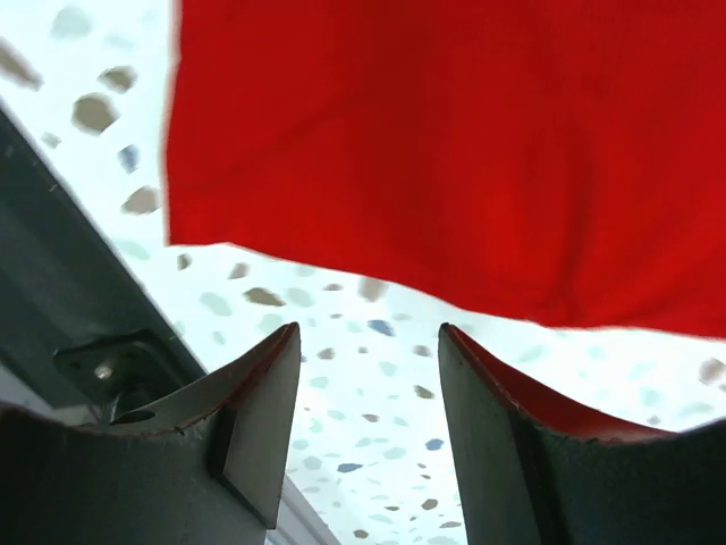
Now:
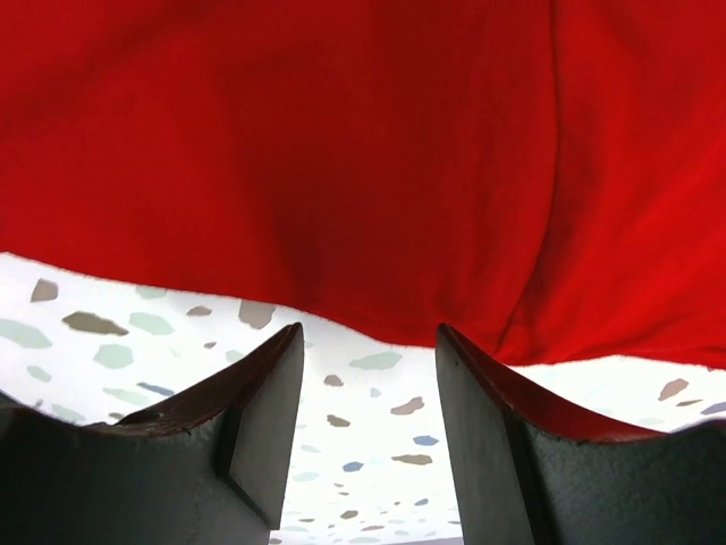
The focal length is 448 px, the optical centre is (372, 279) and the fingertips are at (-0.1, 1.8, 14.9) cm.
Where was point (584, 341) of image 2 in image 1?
[611, 310]
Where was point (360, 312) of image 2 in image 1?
[446, 285]
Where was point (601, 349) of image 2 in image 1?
[626, 318]
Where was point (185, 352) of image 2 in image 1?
[319, 322]
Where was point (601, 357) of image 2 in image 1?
[628, 326]
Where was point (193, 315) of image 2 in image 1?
[328, 289]
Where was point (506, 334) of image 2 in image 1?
[551, 303]
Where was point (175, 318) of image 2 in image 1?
[316, 293]
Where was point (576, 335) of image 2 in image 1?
[604, 305]
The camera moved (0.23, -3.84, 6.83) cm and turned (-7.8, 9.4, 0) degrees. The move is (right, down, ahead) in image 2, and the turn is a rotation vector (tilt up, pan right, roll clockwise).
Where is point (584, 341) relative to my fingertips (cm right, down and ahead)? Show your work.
Same point in image 1: (611, 310)
Lens distortion: small
Without the rotation = (611, 310) rotated by (7.8, -9.4, 0) degrees = (523, 249)
Shift in y = 249 - 341 = -92 px
Pixels from centre = 249 - 279 = -30 px
Depth = (focal length * move down - pixels from centre * move ahead) / shift = (448 * (-3.84) - (-30) * 6.83) / (-92) = (-1720.32 - (-204.9)) / (-92) = -1515.42 / (-92) = 16.5 cm
Right of the camera = (x - centre x) * depth / focal length = (584 - 372) * 16.5 / 448 = 7.8 cm
Down from the camera = (y - centre y) * depth / focal length = (341 - 279) * 16.5 / 448 = 2.3 cm
From the fingertips = (right, down, depth) - fingertips = (7.8, 2.3, 16.5) - (-0.1, 1.8, 14.9) = (7.9, 0.5, 1.6) cm
Would the fingertips close on that exact spot? no
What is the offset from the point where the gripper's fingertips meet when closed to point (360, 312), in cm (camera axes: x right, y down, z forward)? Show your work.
Same point in image 1: (446, 285)
Lens distortion: small
Without the rotation = (446, 285) rotated by (7.8, -9.4, 0) degrees = (372, 224)
Shift in y = 224 - 312 = -88 px
Pixels from centre = 224 - 279 = -55 px
Depth = (focal length * move down - pixels from centre * move ahead) / shift = (448 * (-3.84) - (-55) * 6.83) / (-88) = (-1720.32 - (-375.65)) / (-88) = -1344.67 / (-88) = 15.3 cm
Right of the camera = (x - centre x) * depth / focal length = (360 - 372) * 15.3 / 448 = -0.4 cm
Down from the camera = (y - centre y) * depth / focal length = (312 - 279) * 15.3 / 448 = 1.1 cm
From the fingertips = (right, down, depth) - fingertips = (-0.4, 1.1, 15.3) - (-0.1, 1.8, 14.9) = (-0.3, -0.7, 0.4) cm
Would the fingertips close on that exact spot? maybe
